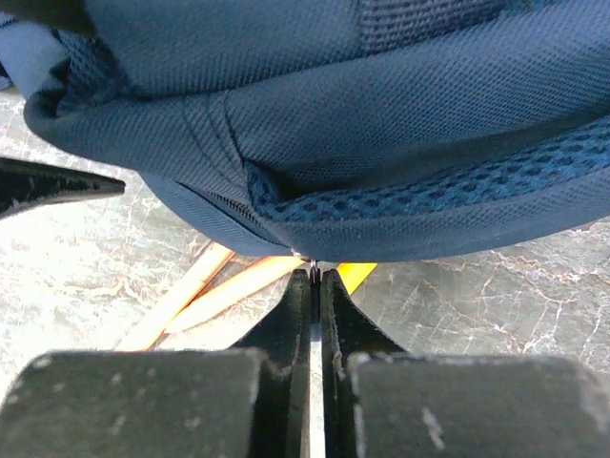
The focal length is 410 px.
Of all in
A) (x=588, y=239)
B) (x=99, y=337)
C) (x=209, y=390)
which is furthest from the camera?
(x=99, y=337)

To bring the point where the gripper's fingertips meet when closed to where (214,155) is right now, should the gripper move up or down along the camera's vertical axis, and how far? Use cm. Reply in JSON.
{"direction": "up", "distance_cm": 3.3}

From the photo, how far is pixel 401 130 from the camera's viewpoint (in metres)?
0.085

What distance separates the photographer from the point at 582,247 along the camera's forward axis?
170 mm

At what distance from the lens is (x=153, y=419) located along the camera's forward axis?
1.24 inches

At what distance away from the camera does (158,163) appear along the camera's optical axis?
0.306 ft

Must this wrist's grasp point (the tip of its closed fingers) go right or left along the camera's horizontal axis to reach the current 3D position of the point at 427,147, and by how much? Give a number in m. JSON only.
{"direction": "right", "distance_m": 0.022}

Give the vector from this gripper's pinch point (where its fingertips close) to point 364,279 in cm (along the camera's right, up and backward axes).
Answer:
(2.3, -0.6, -3.9)

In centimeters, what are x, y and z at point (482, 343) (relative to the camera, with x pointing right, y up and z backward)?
(7.6, -4.8, -17.1)

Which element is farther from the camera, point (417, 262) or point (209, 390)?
point (417, 262)

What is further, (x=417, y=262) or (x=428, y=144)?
(x=417, y=262)

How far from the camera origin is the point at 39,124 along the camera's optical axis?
0.094 m

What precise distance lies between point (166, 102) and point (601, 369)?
18.4cm

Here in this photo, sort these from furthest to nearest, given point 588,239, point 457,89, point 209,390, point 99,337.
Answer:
point 99,337
point 588,239
point 457,89
point 209,390

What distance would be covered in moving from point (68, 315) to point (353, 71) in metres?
0.208

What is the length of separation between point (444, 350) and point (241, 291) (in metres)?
0.095

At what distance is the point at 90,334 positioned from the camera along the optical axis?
0.704ft

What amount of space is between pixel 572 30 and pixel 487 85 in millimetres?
17

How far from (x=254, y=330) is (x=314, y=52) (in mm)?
59

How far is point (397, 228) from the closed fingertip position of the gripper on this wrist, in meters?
0.065

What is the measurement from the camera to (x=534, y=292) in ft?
0.560

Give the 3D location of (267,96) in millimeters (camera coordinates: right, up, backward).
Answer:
(-7, 26, -83)

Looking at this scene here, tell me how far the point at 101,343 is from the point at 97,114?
160mm

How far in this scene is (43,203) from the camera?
10.9cm

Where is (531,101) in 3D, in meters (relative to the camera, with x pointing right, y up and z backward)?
(0.045, 0.025, -0.080)

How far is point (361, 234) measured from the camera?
9.1 cm

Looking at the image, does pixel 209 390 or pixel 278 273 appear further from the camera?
pixel 278 273
